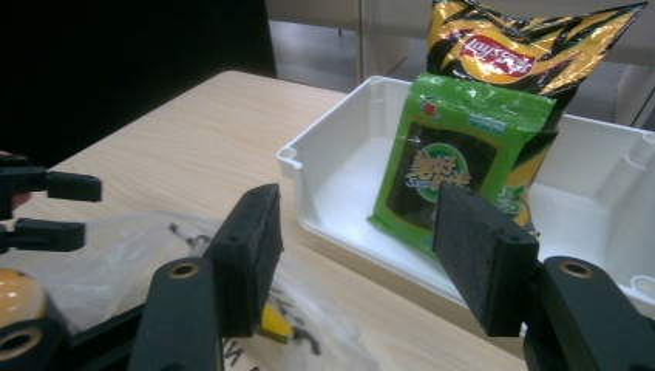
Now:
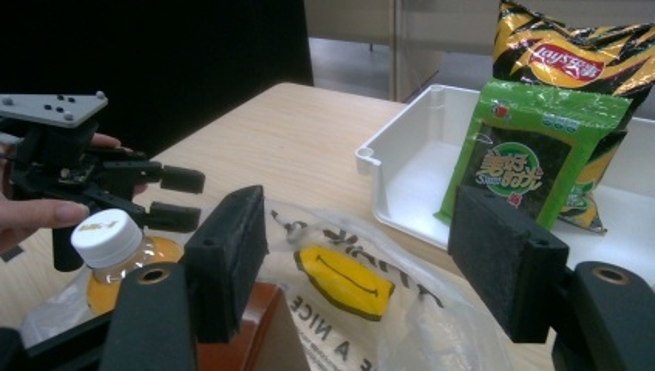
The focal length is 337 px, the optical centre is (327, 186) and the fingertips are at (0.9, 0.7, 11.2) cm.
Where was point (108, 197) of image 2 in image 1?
out of view
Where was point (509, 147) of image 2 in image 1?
[437, 149]
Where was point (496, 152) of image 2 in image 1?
[425, 153]
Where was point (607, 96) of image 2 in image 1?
[532, 95]
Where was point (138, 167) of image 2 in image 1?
[15, 174]
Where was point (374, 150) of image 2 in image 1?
[297, 151]
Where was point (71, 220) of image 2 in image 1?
out of view
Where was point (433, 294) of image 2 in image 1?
[312, 336]
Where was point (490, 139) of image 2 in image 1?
[420, 139]
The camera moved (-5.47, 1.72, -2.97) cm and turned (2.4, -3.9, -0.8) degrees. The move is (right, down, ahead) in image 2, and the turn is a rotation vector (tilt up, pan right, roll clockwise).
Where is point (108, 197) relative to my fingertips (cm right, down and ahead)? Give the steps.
Match in image 1: out of view, so can't triangulate
Estimated depth ≈ 26.3 cm
Right of the camera = (x - centre x) × depth / focal length = (108 - 327) × 26.3 / 337 = -17.1 cm
Down from the camera = (y - centre y) × depth / focal length = (197 - 186) × 26.3 / 337 = 0.9 cm
Offset = (right, down, depth) - fingertips = (-17.1, 0.9, 26.3) - (0.9, 0.7, 11.2) = (-18.0, 0.2, 15.1) cm
Between the fingers? no
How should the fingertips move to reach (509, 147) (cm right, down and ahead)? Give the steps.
Match in image 1: (437, 149)
Lens distortion: small
With the camera's turn undone = (437, 149) rotated by (-2.4, 3.9, 0.8) degrees = (463, 164)
Disparity in x = 463 - 509 = -46 px
Pixels from centre = 463 - 327 = 136 px
Depth = (focal length × move right - pixels from centre × move ahead) / disparity = (337 × (-5.47) - 136 × (-2.97)) / (-46) = (-1843.39 - (-403.92)) / (-46) = -1439.47 / (-46) = 31.3 cm
Right of the camera = (x - centre x) × depth / focal length = (509 - 327) × 31.3 / 337 = 16.9 cm
Down from the camera = (y - centre y) × depth / focal length = (147 - 186) × 31.3 / 337 = -3.6 cm
Offset = (right, down, depth) - fingertips = (16.9, -3.6, 31.3) - (0.9, 0.7, 11.2) = (16.0, -4.3, 20.1) cm
Between the fingers? no
